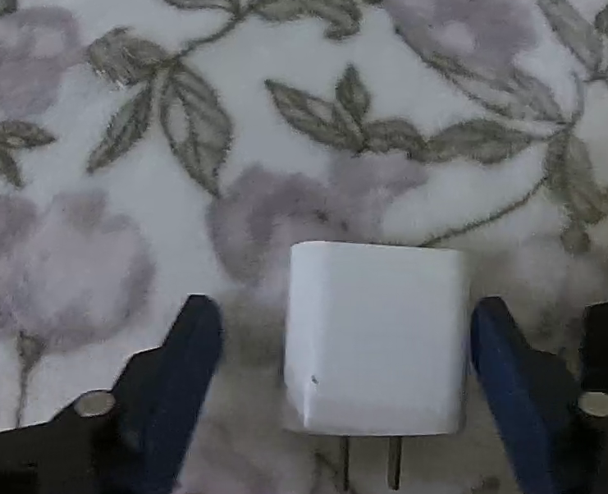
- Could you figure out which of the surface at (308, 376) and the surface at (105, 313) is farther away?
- the surface at (105, 313)
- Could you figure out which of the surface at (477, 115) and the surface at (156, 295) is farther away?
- the surface at (477, 115)
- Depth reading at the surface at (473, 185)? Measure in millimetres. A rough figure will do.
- 138 millimetres
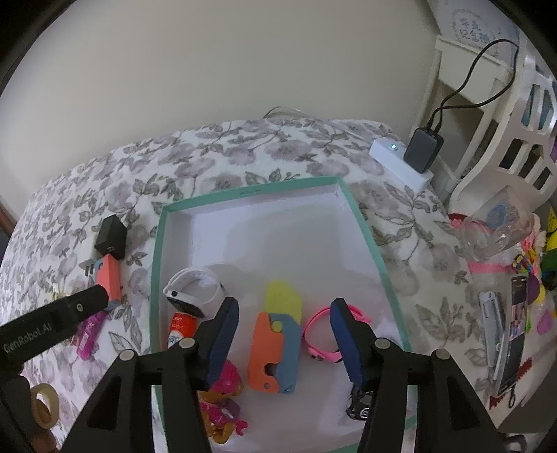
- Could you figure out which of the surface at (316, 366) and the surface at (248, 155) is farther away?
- the surface at (248, 155)
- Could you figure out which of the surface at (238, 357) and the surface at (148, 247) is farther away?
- the surface at (148, 247)
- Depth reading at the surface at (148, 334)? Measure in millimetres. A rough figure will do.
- 181 millimetres
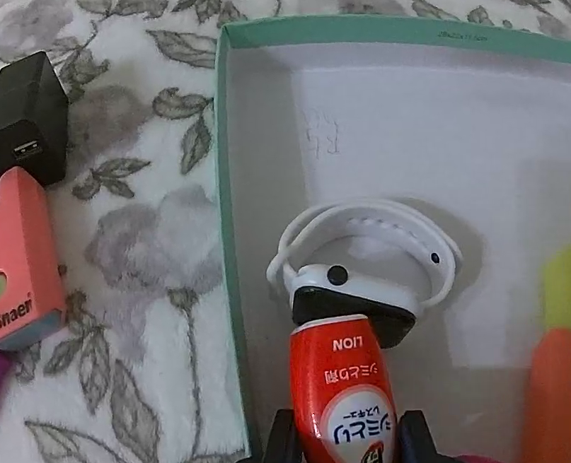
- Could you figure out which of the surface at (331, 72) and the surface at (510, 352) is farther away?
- the surface at (331, 72)
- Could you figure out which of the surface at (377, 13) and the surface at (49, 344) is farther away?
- the surface at (377, 13)
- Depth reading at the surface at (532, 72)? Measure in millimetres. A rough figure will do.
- 199 millimetres
